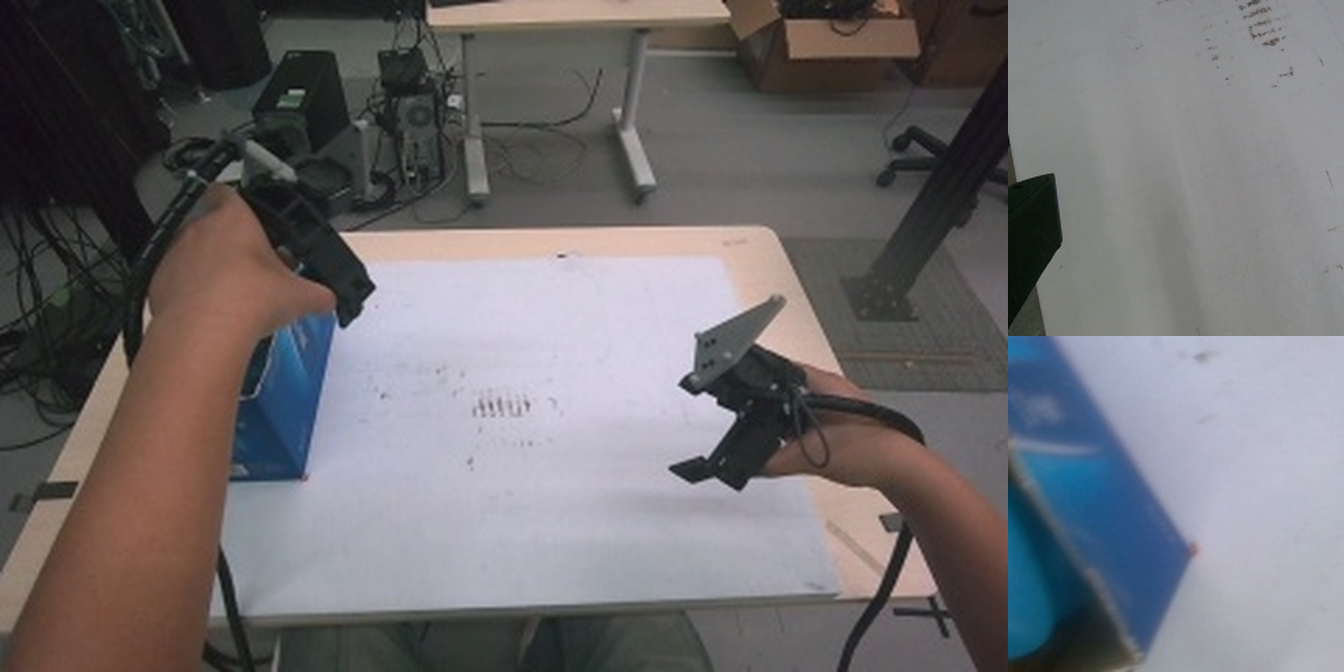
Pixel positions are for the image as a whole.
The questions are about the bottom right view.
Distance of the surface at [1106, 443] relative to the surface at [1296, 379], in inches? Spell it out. five inches
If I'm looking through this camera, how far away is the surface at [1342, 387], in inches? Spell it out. thirteen inches
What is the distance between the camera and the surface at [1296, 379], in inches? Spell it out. thirteen inches
